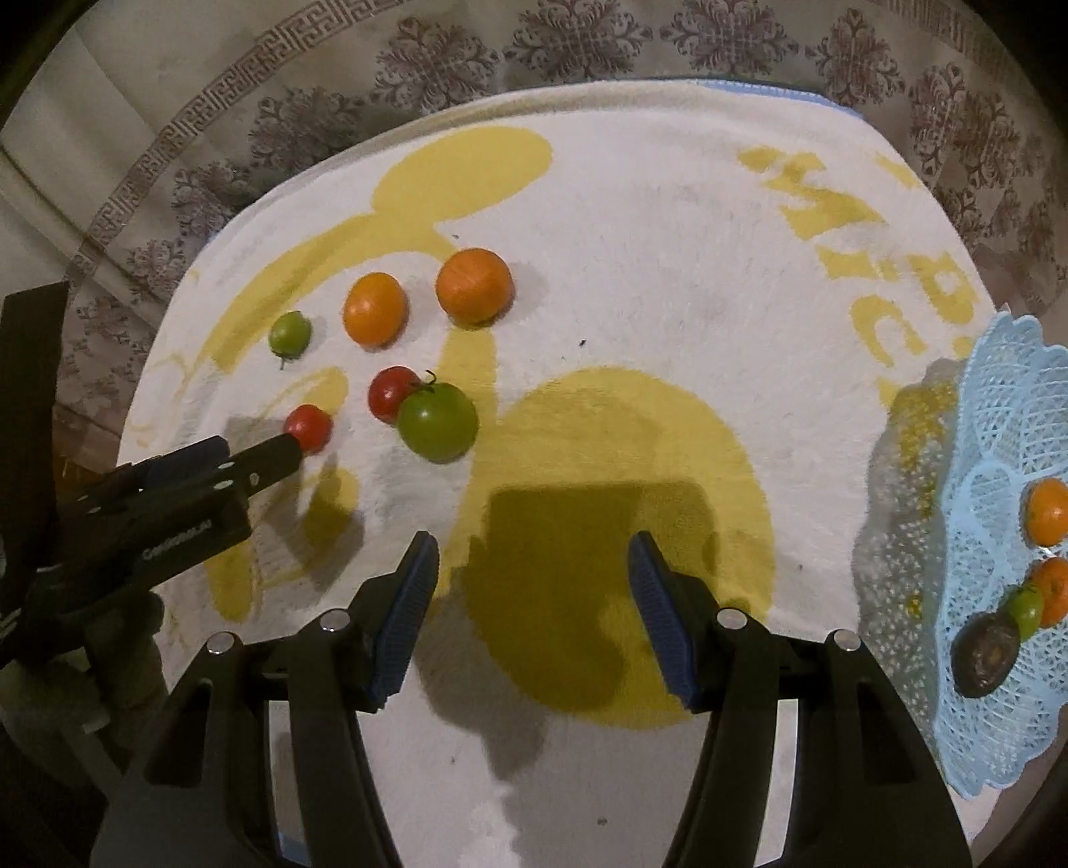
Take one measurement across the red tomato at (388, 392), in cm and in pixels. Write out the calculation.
Real span ≈ 2.7 cm
Opposite edges: (374, 415), (405, 367)
Apparent span = √((405 − 374)² + (415 − 367)²) = 57 px
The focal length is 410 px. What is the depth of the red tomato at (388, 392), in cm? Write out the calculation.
Depth = focal length × real span / apparent span = 410 × 2.7 / 57 = 19.4 cm
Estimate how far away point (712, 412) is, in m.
0.16
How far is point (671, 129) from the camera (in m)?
0.22
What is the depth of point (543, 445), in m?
0.18
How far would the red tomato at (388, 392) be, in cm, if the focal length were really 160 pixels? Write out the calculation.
Depth = focal length × real span / apparent span = 160 × 2.7 / 57 = 7.6 cm
